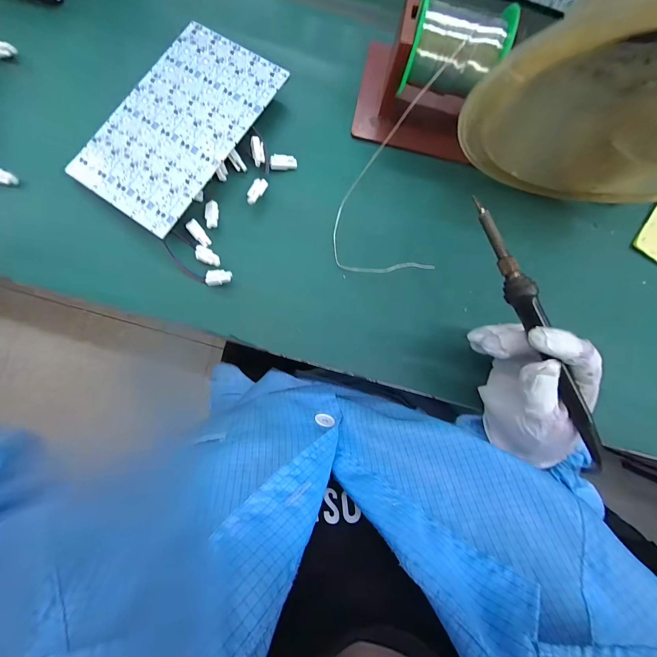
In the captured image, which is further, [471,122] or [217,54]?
[217,54]

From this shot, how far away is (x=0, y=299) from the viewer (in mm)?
1015

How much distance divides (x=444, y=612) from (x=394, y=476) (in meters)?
0.103

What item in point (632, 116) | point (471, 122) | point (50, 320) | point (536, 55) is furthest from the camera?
point (50, 320)

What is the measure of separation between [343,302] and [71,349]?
3.527 feet

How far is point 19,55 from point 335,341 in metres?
0.424

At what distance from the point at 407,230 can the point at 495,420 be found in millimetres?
198

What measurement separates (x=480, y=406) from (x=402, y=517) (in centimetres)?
13.9

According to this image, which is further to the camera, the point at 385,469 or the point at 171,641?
the point at 385,469

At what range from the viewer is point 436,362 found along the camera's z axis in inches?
11.91

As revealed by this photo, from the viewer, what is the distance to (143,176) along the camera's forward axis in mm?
278

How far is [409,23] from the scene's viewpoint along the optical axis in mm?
237

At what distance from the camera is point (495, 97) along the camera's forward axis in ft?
0.695

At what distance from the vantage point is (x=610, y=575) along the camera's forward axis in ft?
0.621

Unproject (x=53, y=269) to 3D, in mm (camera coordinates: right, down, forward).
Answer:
(-308, -66, 345)

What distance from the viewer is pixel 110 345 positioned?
996 mm

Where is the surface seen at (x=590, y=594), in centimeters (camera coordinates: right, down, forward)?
(15.7, 15.9, 18.5)

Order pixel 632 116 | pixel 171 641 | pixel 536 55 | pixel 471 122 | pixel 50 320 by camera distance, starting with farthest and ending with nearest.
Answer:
pixel 50 320, pixel 632 116, pixel 471 122, pixel 536 55, pixel 171 641

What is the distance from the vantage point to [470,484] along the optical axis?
0.236 metres

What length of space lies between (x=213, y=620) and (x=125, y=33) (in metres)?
0.513

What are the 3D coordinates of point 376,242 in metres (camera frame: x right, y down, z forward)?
(0.049, -0.089, 0.319)

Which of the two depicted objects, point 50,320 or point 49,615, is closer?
point 49,615

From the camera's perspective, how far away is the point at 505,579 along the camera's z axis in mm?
173
